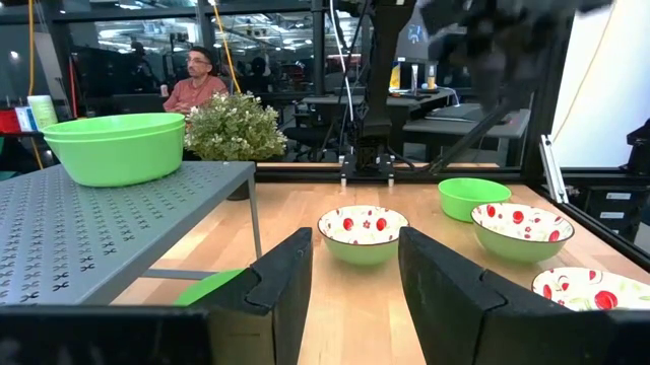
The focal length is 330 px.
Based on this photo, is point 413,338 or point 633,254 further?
point 633,254

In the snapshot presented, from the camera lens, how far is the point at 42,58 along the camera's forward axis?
2.896 m

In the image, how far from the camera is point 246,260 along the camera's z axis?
1.527 feet

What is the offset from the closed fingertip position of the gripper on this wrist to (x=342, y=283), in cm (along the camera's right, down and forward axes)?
(0.8, 10.0, 29.4)

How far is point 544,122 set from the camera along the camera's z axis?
662 millimetres

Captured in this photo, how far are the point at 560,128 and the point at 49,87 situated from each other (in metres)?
3.867

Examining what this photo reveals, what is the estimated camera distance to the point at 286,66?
2.991 metres

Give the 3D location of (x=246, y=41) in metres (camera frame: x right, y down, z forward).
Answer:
(-0.737, -1.318, 2.955)

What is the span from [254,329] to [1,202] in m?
0.346

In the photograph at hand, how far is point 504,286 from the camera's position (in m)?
0.066

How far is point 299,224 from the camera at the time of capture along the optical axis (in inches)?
22.41

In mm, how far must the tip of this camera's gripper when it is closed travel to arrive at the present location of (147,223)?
178

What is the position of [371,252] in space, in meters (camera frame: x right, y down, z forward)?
(0.054, 0.082, 0.408)

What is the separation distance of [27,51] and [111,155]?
3664 millimetres

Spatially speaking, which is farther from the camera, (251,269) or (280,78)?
(280,78)

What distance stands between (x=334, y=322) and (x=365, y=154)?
0.469m

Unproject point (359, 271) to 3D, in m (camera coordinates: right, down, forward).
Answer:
(0.041, 0.111, 0.430)

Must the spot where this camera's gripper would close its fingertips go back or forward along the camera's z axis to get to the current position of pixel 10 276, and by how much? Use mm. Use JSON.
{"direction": "forward", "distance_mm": 58}

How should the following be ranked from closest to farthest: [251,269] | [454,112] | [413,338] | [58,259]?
[251,269]
[58,259]
[413,338]
[454,112]

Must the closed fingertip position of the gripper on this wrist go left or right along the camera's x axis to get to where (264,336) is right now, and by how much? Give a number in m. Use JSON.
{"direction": "left", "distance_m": 0.020}

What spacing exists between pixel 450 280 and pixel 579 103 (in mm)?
824

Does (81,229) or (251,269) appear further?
(81,229)

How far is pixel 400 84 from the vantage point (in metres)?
1.390

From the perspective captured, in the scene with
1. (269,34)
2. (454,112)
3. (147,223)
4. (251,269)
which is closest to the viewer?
(251,269)

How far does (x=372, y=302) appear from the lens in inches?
14.51

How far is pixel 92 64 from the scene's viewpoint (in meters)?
3.054

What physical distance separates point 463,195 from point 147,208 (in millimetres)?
549
